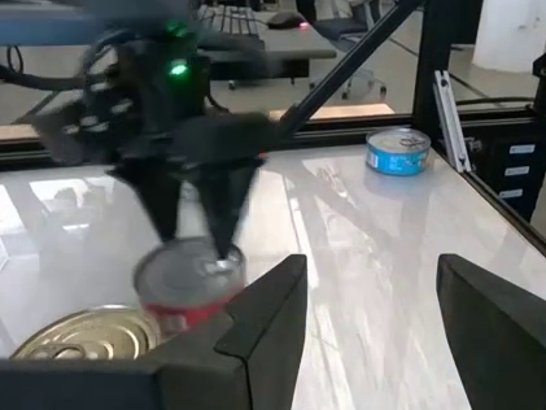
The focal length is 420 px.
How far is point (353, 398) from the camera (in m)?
0.279
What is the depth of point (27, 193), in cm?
49.0
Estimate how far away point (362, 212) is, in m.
0.480
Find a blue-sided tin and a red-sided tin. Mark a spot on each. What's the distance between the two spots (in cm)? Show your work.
Blue-sided tin: at (397, 145), depth ≈ 56.3 cm
Red-sided tin: at (186, 282), depth ≈ 28.1 cm
Difference in the image plane ≈ 22.2 cm
Depth difference = 56.3 - 28.1 = 28.2 cm
Distance = sqrt(difference in the image plane^2 + depth difference^2) = sqrt(22.2^2 + 28.2^2) = 35.9 cm
